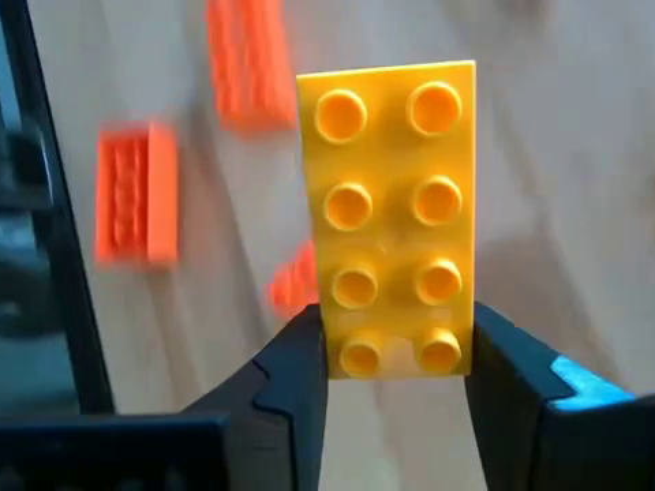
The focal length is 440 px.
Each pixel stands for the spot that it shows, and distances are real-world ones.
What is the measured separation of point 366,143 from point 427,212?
0.055 ft

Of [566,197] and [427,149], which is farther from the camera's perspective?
[566,197]

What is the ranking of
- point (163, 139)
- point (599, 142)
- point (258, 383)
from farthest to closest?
point (163, 139)
point (599, 142)
point (258, 383)

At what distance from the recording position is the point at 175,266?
8.81 inches

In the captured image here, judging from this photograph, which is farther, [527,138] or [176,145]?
[176,145]

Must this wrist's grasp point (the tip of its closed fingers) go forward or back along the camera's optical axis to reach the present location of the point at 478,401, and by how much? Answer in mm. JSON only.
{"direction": "back", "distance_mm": 27}

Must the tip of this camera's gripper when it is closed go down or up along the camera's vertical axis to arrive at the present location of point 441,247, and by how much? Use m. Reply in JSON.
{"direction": "up", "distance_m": 0.019}

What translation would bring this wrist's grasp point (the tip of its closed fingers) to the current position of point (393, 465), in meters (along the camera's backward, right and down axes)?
(-0.073, 0.012, 0.073)

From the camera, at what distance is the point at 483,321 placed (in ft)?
0.29

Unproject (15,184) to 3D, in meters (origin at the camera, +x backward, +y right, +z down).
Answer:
(-0.232, -0.159, -0.031)

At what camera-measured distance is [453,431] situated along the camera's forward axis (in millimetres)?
175

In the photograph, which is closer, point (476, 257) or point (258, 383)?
point (258, 383)

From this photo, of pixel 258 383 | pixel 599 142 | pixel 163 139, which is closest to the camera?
pixel 258 383

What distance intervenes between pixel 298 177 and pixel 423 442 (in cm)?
12.7

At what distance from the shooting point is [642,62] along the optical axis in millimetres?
165

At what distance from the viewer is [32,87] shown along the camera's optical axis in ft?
0.86

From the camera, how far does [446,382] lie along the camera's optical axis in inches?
7.00

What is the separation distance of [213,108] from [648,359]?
8.62 inches

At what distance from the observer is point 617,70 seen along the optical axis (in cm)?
16.7

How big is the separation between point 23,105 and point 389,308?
0.26 meters

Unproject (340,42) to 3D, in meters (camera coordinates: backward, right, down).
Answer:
(-0.207, 0.006, -0.095)

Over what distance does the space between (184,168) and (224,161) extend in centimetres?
2.3

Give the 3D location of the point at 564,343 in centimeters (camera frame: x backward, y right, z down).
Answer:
(-16.5, 9.1, 3.8)

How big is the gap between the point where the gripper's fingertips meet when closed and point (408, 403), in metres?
0.09

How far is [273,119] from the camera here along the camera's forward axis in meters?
0.20

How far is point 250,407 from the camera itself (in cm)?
6.1

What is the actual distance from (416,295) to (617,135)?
13.5 centimetres
